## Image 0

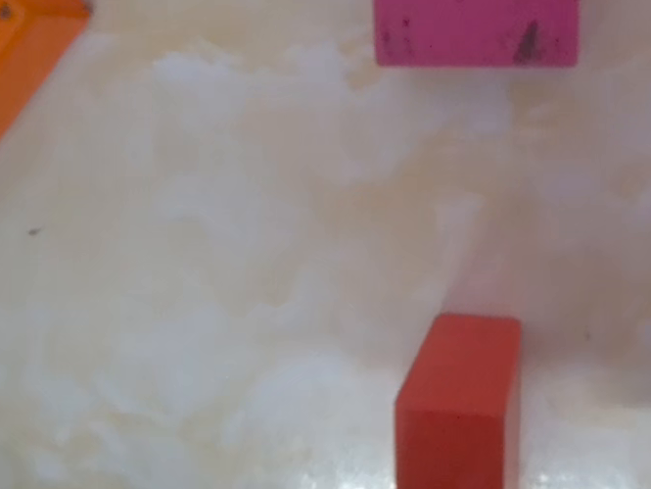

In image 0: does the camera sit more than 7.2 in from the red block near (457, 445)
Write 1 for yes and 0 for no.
0
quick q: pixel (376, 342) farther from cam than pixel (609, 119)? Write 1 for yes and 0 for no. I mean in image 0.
1
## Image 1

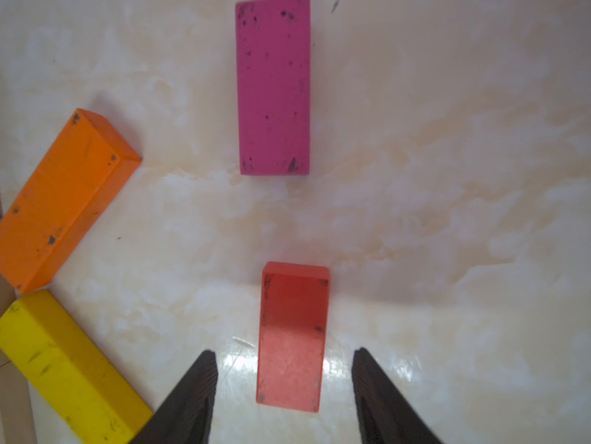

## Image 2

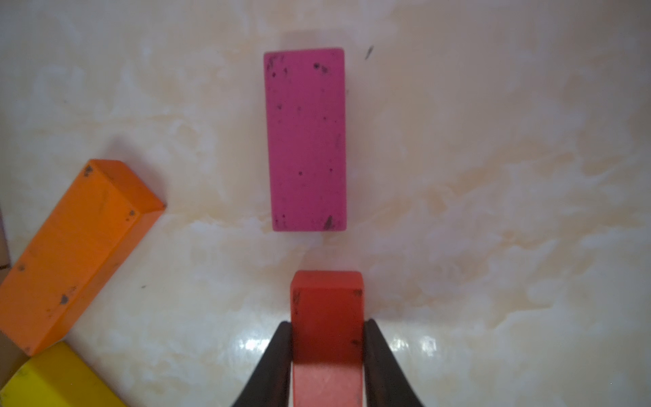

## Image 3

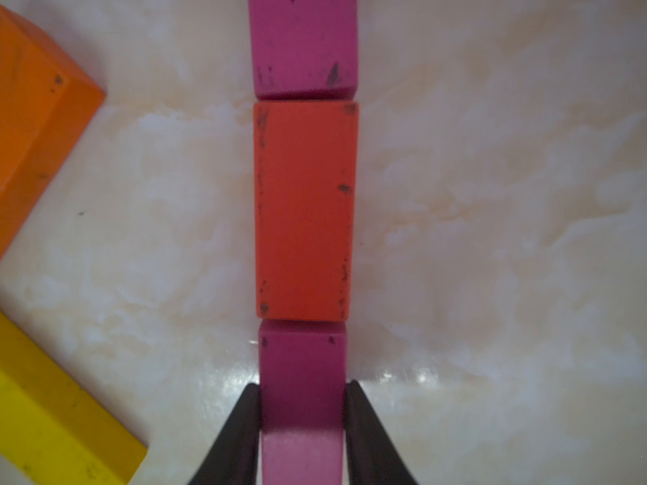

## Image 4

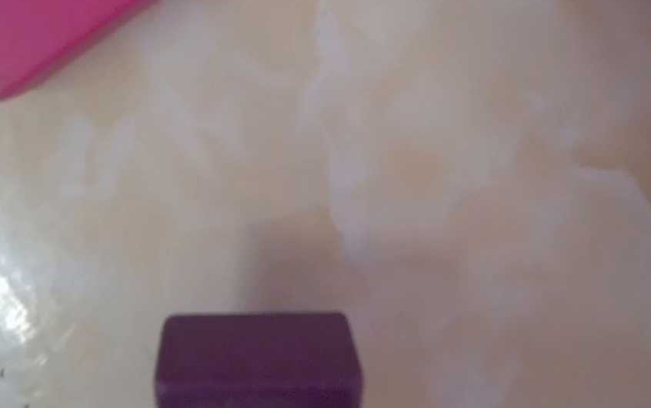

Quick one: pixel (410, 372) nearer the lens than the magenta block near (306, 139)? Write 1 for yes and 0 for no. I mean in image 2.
0
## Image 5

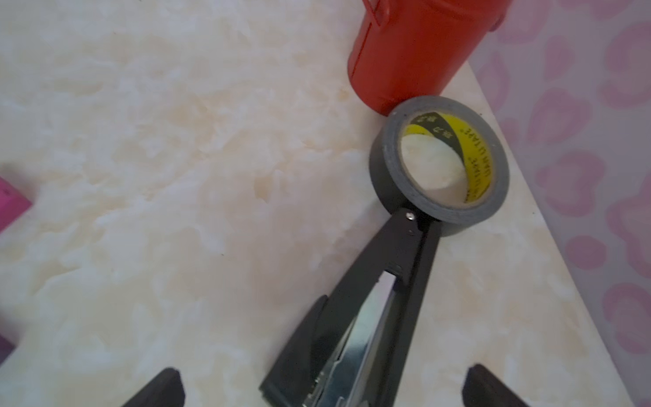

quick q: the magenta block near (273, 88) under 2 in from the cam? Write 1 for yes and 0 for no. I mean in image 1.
0
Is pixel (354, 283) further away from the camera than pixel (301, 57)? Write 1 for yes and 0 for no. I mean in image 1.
1
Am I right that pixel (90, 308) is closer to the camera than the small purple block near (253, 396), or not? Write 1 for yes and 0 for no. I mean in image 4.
0
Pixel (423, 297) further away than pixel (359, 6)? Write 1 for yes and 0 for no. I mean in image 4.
1
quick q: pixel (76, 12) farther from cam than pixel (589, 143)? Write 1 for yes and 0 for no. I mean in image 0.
1
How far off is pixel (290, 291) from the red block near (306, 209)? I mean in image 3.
About 0.9 in, straight-line.
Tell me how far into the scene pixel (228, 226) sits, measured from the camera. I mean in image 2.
It's about 4.1 in away.
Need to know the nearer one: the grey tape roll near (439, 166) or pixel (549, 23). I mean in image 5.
The grey tape roll near (439, 166), it seems.
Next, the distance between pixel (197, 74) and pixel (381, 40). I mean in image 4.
Close to 1.3 in.
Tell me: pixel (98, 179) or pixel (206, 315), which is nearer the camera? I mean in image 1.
Pixel (98, 179) is closest.
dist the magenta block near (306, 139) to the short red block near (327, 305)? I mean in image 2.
approx 2.3 in
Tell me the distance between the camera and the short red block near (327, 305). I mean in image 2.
Somewhere near 3.4 in.
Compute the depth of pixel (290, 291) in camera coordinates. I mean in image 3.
About 3.3 in from the camera.
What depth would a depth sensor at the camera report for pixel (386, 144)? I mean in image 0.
Roughly 4.3 in.
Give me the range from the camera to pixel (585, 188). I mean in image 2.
3.6 in, roughly.
